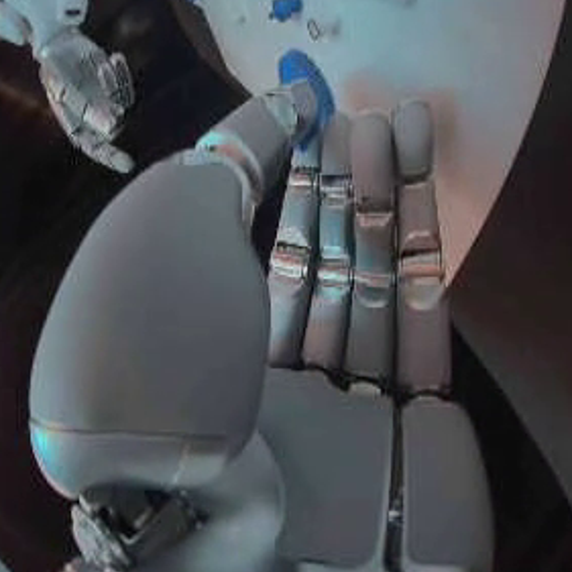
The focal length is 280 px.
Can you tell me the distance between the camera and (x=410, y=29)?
8.7cm

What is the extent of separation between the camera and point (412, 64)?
10.0cm

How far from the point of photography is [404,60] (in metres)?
0.102

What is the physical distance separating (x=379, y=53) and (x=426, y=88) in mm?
28

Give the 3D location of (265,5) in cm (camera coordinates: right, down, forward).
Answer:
(-1.0, -16.4, 15.6)

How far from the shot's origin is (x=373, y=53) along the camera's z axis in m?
0.114

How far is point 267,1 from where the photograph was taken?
0.150 m

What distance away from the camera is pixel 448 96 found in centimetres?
9.5

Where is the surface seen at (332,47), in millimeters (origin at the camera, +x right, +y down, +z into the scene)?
(32, -111, 136)

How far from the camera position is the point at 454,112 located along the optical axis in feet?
0.321

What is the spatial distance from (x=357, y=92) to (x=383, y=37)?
4.4 cm

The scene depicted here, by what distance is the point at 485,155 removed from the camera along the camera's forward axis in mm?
97

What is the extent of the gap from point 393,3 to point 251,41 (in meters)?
0.180

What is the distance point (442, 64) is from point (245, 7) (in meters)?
0.179

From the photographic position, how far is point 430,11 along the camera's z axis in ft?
0.242

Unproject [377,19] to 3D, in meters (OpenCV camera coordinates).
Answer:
(0.046, -0.093, 0.097)
